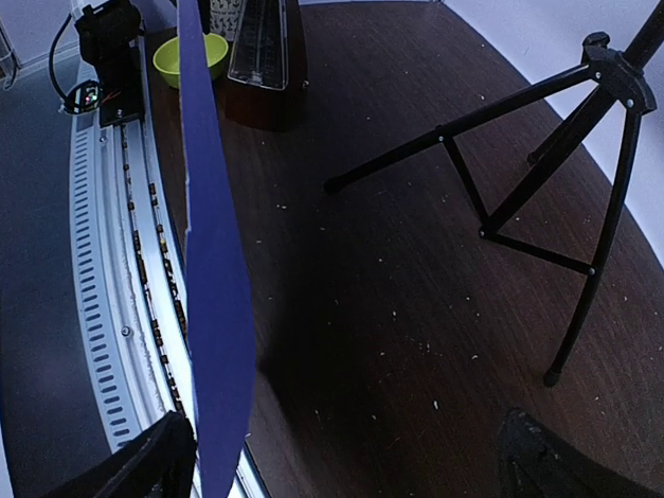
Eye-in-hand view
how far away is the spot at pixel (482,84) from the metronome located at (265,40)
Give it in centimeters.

42.1 cm

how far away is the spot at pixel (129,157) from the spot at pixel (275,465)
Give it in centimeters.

40.0 cm

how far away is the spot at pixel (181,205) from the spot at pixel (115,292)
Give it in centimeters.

12.6 cm

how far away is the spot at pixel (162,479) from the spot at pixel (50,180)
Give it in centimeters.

47.4 cm

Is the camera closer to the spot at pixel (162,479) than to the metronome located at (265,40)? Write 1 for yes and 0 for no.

1

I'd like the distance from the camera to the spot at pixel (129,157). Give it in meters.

0.408 m

